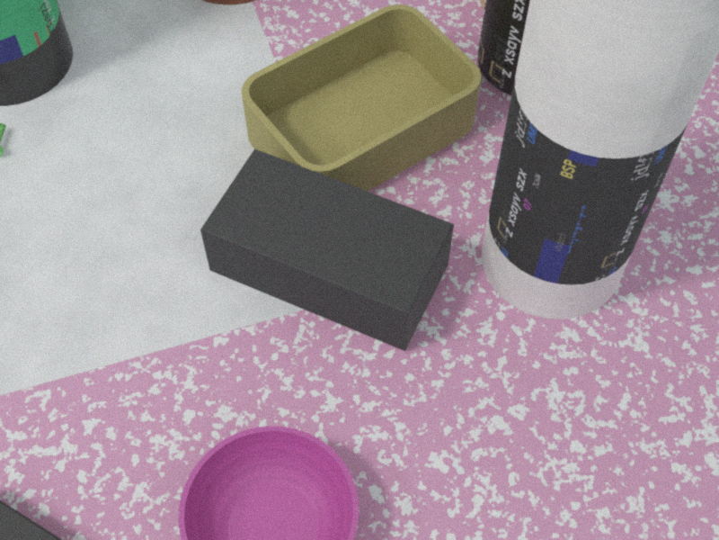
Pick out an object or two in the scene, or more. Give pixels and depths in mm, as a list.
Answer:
- tray (365, 99): 688 mm

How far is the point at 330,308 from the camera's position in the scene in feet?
1.92

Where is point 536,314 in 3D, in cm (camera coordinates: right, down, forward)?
(10.7, 2.7, 59.9)

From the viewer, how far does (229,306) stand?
0.60m

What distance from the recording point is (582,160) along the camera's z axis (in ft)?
1.55

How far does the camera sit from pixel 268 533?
0.52 metres

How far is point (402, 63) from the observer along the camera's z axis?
706 millimetres

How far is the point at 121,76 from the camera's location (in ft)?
2.31

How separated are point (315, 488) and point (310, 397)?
58 millimetres

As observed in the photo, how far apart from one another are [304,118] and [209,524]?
0.29 metres

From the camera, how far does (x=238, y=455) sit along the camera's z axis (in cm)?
53.2

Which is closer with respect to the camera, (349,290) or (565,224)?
(565,224)

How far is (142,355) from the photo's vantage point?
58.5 centimetres

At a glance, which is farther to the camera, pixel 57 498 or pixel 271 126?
pixel 271 126

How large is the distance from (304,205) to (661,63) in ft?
0.78

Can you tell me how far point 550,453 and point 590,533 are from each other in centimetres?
4.8

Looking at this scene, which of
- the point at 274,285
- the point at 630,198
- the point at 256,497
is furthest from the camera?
the point at 274,285

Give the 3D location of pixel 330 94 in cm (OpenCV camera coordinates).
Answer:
(-2.0, -12.3, 69.0)
